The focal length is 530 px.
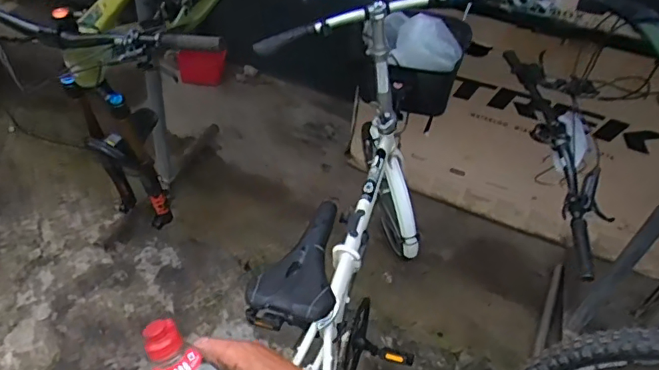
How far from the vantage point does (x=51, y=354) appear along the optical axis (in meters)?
1.46

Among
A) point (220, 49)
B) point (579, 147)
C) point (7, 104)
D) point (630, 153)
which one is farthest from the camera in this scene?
point (220, 49)

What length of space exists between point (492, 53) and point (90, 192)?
1.50 meters

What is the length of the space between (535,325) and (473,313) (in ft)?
0.76

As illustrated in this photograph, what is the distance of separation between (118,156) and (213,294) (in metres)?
0.53

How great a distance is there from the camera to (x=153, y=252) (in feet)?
5.74

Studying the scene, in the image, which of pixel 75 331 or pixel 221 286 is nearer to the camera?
pixel 75 331

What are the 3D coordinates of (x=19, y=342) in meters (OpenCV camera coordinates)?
(-0.864, 0.439, 1.470)

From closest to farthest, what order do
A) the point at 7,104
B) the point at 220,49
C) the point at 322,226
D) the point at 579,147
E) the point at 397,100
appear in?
the point at 322,226
the point at 579,147
the point at 397,100
the point at 7,104
the point at 220,49

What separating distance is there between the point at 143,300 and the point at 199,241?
284 millimetres

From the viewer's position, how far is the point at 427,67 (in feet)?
4.93

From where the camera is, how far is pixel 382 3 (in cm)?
118.6

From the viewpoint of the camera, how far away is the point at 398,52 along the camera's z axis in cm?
156.2

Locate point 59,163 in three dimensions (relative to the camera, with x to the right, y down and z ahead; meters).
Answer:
(-1.011, -0.080, 1.975)

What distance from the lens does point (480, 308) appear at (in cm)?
179.9

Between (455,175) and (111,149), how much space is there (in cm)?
130.4

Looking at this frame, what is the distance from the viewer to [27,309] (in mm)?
1540

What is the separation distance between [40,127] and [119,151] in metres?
0.83

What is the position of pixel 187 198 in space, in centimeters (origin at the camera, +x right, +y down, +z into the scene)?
(-49.8, 4.7, 185.8)

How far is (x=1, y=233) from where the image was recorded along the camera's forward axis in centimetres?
171.1

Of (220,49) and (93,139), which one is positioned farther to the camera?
(220,49)

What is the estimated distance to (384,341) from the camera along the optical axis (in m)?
1.62

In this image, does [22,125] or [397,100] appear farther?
[22,125]
